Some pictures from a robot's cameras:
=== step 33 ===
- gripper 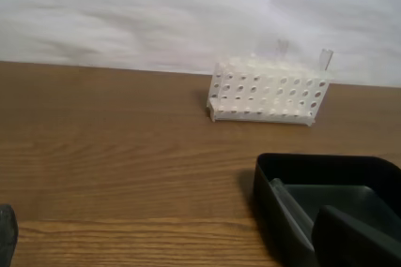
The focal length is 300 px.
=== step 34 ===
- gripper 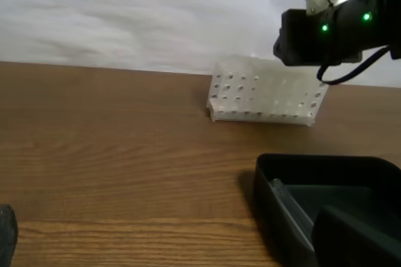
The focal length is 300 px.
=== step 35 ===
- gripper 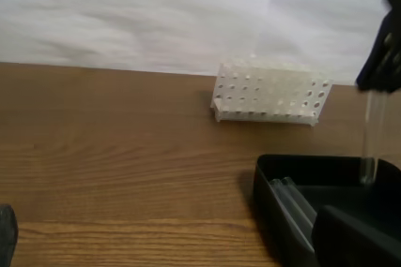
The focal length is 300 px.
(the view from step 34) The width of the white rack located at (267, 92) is 10.3 centimeters.
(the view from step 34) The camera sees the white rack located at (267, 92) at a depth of 48.5 centimeters.
